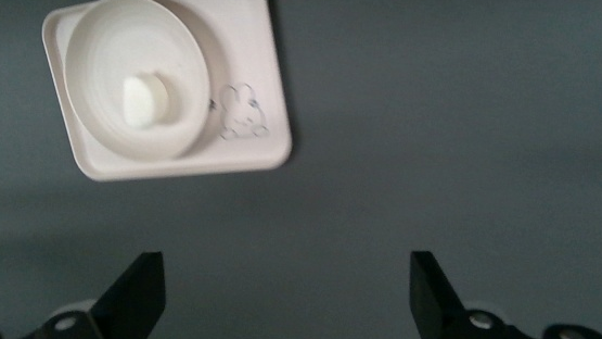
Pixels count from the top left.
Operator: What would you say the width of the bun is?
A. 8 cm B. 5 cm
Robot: B.
